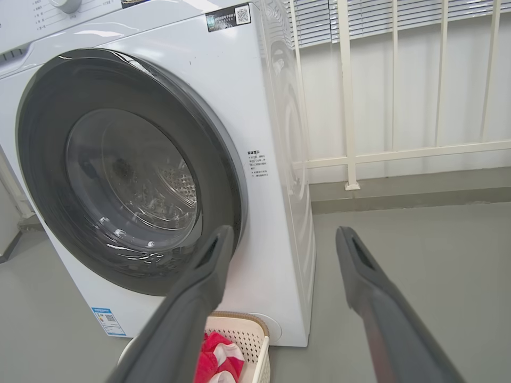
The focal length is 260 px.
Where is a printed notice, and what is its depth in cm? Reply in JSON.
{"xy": [256, 157], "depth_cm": 46.7}
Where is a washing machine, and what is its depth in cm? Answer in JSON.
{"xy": [140, 92], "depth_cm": 41.7}
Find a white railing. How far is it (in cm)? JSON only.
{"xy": [353, 158], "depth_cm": 138.3}
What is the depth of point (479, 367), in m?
0.558
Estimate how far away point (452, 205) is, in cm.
124.5
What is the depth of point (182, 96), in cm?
39.8
